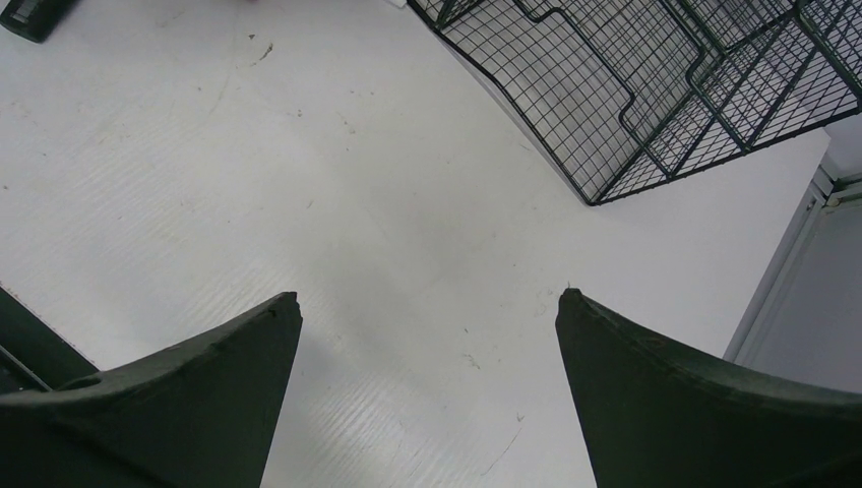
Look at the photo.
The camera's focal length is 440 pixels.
Distance the end effector must still advance to come level with the rack at 654,86? (in centimeters)
Approx. 35.1 cm.
What's the sideways correction so the jaws line up with the rack at 654,86? (in centimeters)
Right 24.1 cm.
